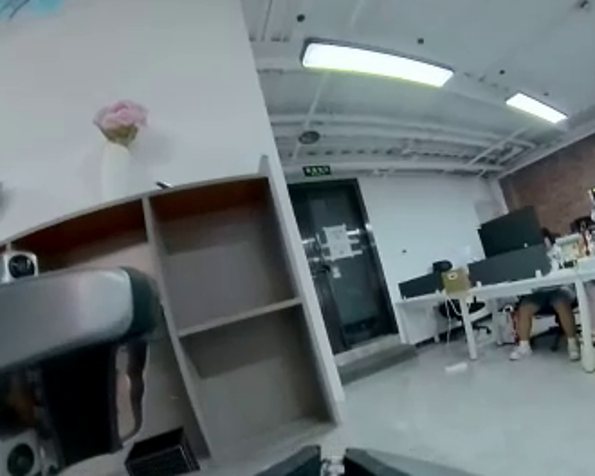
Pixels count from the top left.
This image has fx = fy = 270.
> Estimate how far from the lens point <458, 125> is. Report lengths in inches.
122.4 inches.
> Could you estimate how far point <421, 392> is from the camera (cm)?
176.5 centimetres.
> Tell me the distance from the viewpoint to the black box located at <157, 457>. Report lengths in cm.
26.5 centimetres.
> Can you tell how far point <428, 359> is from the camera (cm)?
252.1 centimetres.
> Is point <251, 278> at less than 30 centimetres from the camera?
Nope.
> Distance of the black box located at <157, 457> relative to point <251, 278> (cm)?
40.9 centimetres.
